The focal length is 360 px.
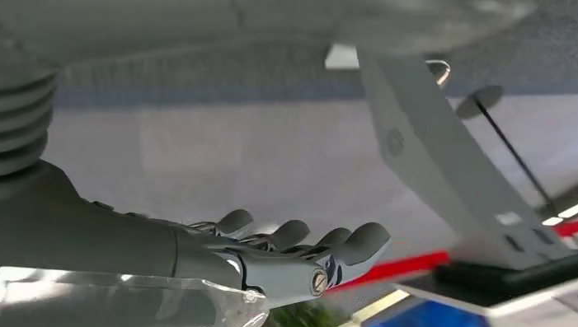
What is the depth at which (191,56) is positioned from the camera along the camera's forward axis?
130.6cm

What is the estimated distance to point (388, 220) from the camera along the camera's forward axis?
3.788m

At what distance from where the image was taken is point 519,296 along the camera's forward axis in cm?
75.9

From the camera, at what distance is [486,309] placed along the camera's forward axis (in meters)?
0.751
